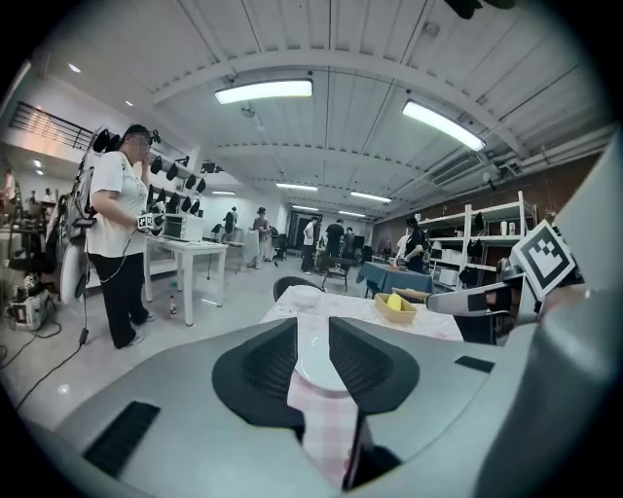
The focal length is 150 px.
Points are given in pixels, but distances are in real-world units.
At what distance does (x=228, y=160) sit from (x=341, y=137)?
3.240 meters

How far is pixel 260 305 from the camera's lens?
202.4cm

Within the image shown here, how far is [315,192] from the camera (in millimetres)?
5372

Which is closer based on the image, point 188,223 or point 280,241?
point 188,223

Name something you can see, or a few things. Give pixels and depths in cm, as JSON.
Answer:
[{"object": "plate", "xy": [316, 355], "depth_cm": 25.2}]

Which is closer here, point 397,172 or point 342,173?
point 397,172

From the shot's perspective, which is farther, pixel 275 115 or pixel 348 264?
pixel 348 264

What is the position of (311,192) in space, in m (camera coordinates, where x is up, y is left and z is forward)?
(2.108, -0.023, 5.386)

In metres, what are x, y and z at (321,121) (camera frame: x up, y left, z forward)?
(2.313, -0.206, 2.203)

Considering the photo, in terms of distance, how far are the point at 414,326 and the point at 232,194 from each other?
609.2 cm

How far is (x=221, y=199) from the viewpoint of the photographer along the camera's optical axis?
194.53 inches

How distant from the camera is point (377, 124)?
79.41 inches

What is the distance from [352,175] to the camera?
13.615 ft

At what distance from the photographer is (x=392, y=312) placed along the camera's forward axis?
1.396 ft

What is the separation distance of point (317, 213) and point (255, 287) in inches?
155.86

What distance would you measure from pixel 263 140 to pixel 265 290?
334.6 centimetres

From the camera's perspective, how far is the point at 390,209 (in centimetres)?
532.2

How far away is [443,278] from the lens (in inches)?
91.21
